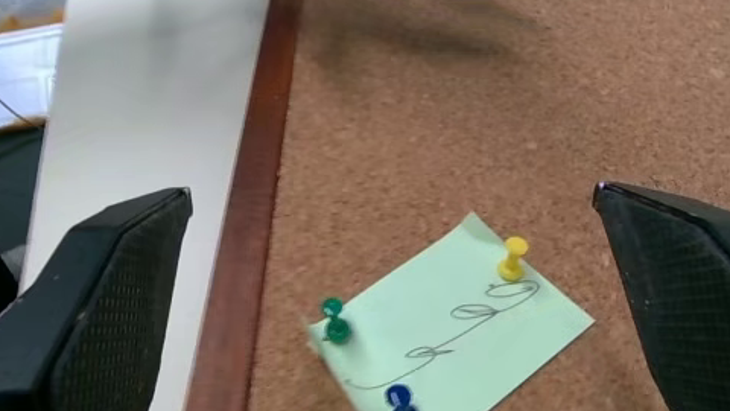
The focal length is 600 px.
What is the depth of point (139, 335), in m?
0.08
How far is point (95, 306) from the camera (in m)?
0.07
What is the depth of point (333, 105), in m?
0.25
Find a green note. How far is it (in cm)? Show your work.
Position in the image: (457, 338)
Opposite edges: (351, 403), (504, 275)
Apparent size = √((504 - 351)² + (403 - 275)²) = 199 px
True size ≈ 5.9 cm
Depth = focal length × true size / apparent size = 600 × 5.9 / 199 = 17.8 cm
